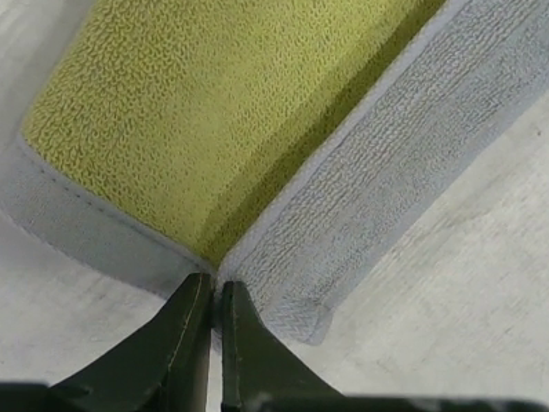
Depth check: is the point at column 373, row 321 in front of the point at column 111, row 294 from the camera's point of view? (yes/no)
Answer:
no
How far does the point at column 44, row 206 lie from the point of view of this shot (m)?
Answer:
0.141 metres
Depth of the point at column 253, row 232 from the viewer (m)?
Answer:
0.157 metres
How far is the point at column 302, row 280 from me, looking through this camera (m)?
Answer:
0.170 metres
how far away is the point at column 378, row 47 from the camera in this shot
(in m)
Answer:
0.159 metres
